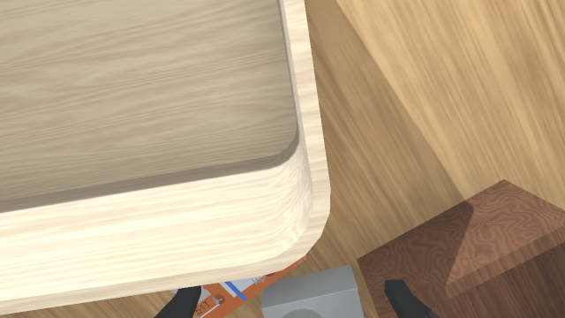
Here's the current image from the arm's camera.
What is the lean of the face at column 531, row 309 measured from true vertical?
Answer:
90°
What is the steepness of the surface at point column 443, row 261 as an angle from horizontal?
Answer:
90°
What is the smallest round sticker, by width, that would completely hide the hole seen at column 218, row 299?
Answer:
0.8 cm
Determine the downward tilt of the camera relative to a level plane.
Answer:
74°
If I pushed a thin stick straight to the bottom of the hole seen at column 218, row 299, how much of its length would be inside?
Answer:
0.4 cm
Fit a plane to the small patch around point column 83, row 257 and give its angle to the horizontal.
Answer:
90°
